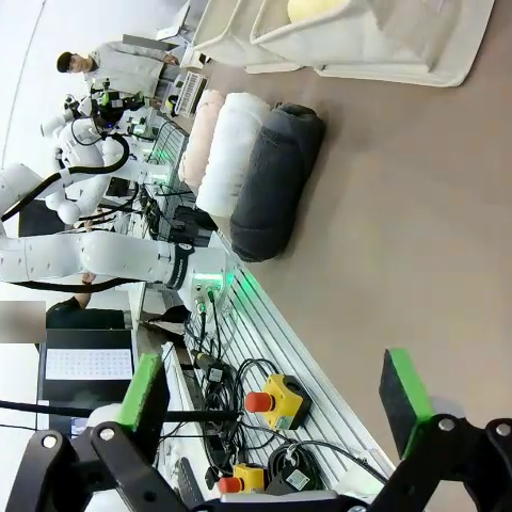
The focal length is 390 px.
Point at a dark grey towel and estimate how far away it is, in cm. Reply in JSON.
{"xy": [286, 148], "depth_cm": 45.3}
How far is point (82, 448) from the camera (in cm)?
9.4
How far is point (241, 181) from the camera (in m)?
0.638
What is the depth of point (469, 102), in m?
0.288
